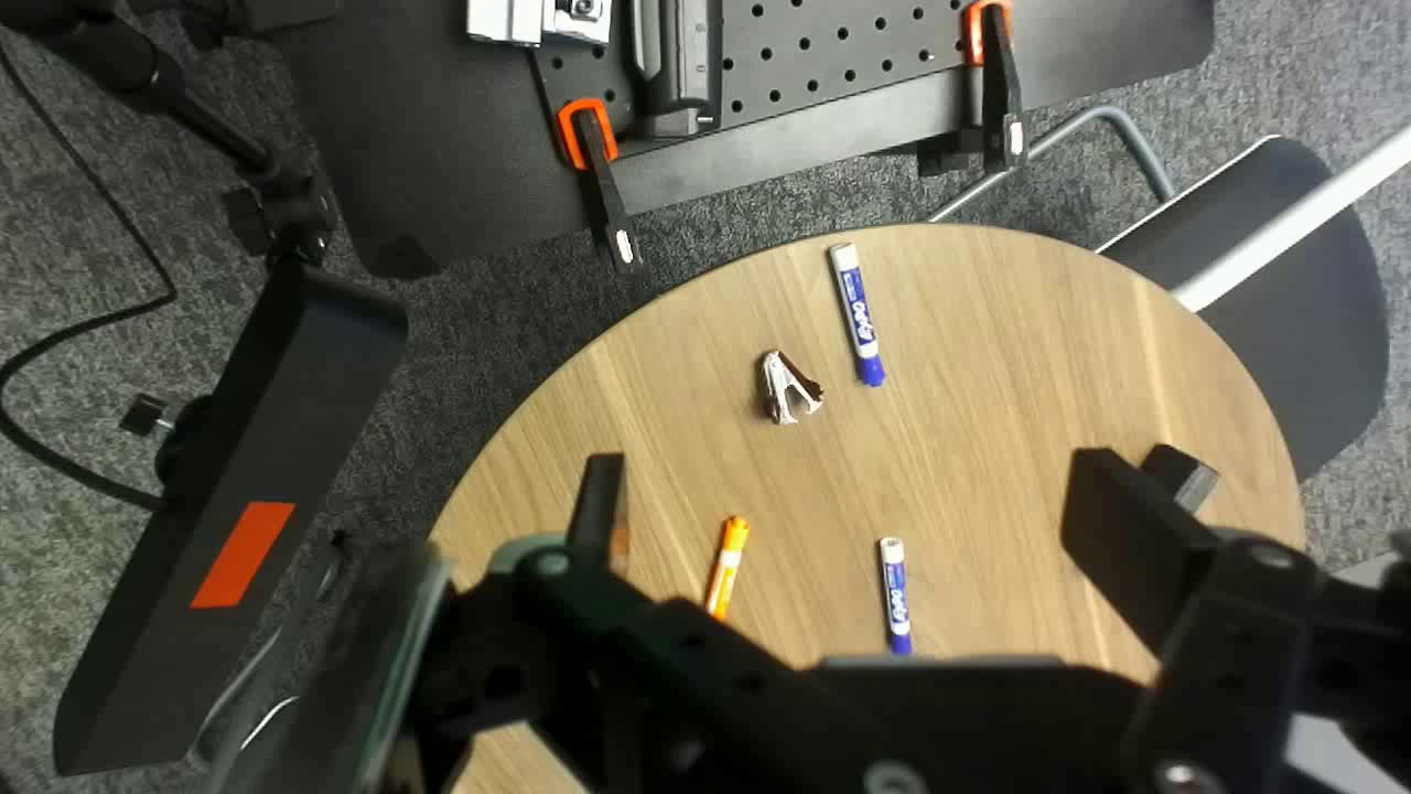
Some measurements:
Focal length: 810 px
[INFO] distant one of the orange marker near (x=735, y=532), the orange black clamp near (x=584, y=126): orange marker
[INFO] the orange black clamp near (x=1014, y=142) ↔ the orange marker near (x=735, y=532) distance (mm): 365
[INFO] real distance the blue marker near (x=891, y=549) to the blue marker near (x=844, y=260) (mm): 261
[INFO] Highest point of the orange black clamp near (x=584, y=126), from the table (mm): 107
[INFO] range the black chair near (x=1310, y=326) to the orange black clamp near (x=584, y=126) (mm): 1122
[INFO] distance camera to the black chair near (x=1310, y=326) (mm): 1132
